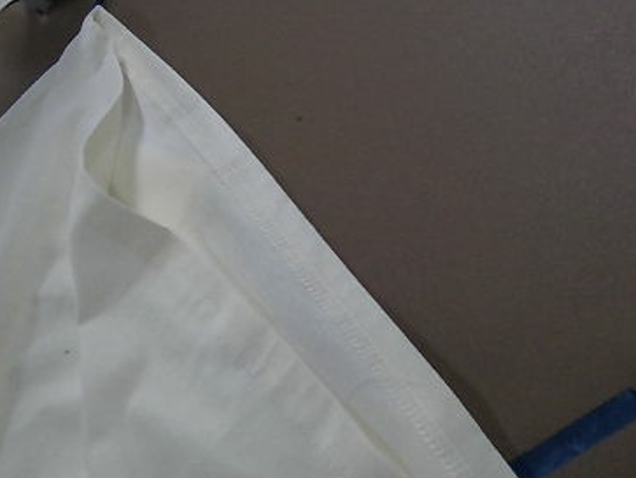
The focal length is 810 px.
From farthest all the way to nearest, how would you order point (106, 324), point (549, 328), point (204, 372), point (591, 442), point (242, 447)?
point (106, 324), point (204, 372), point (242, 447), point (549, 328), point (591, 442)

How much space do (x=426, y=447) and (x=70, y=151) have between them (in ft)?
0.879

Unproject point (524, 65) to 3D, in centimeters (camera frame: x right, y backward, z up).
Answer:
(8.3, -32.4, 7.0)

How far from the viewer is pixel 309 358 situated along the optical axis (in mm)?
328

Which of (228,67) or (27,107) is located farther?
(27,107)

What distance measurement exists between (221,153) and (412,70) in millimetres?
100

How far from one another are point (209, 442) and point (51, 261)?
5.86 inches

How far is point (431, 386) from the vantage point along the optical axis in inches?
11.58

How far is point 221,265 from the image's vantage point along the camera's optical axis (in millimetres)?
367

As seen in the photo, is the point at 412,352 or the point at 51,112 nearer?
the point at 412,352

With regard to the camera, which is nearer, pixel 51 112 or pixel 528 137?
pixel 528 137

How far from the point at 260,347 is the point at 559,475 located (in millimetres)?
135

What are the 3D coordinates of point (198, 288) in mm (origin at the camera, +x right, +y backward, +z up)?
(-54, -368, -22)

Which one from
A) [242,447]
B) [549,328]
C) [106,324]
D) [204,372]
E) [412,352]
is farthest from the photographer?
[106,324]

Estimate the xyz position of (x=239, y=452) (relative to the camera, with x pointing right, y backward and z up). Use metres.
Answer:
(-0.032, -0.326, -0.086)

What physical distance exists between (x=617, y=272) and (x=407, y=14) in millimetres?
156

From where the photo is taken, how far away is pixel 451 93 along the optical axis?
0.337 meters

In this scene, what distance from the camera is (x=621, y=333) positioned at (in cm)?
26.8

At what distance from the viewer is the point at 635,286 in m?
0.271

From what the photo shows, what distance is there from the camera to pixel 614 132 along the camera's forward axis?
294mm

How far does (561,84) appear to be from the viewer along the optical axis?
0.312 metres

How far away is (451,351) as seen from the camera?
0.981 feet

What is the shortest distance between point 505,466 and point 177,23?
0.293 meters
